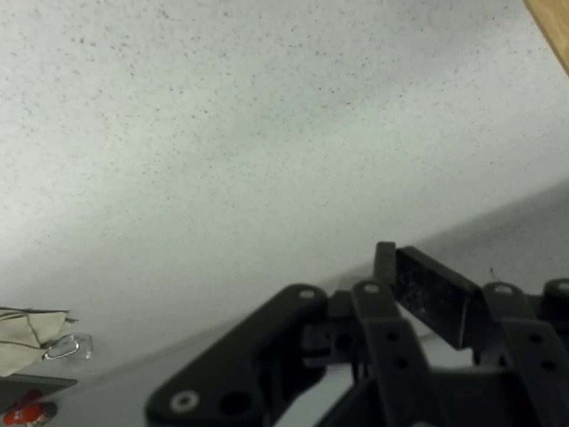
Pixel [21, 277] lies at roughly 0.468 m from the camera.
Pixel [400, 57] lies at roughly 0.310 m from the camera.
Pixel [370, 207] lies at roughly 0.464 m from the camera.
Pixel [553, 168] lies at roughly 0.450 m from the camera.
